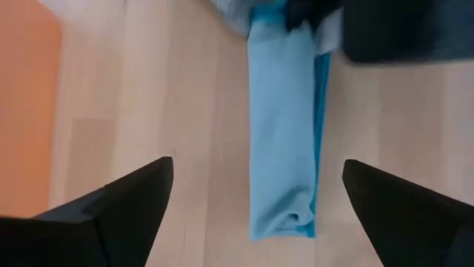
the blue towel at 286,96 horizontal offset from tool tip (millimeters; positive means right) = +28
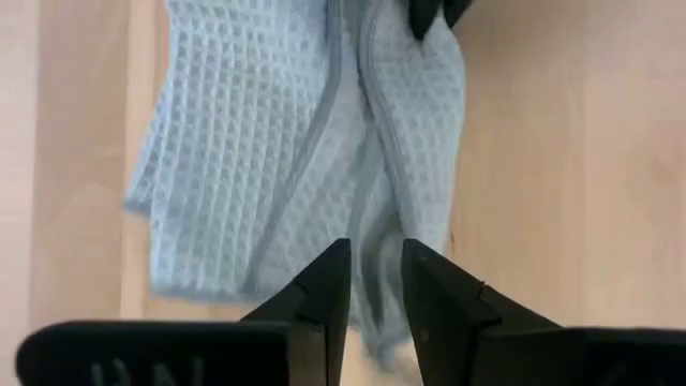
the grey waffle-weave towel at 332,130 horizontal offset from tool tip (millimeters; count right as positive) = -17
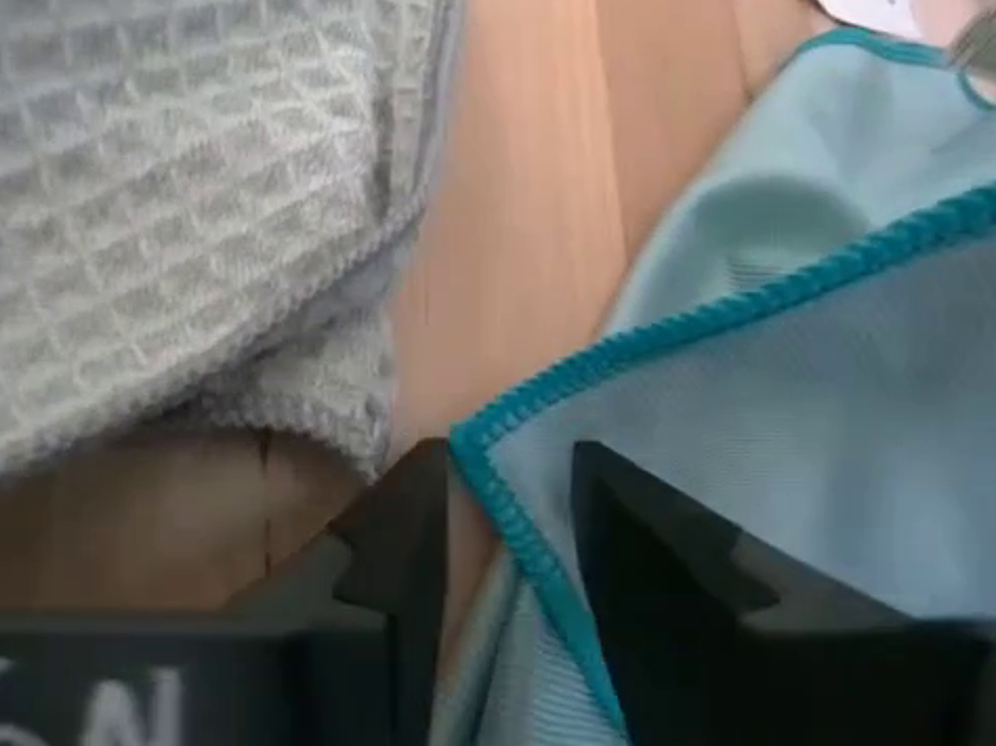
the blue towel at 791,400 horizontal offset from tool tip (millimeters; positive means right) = +60
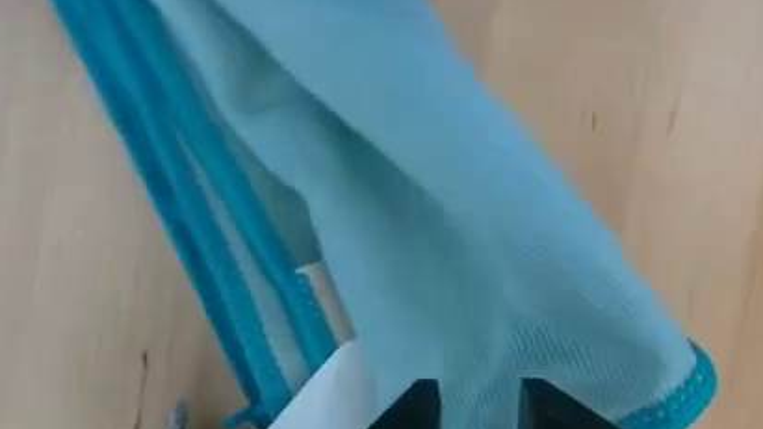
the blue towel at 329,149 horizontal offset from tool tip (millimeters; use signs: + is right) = -30
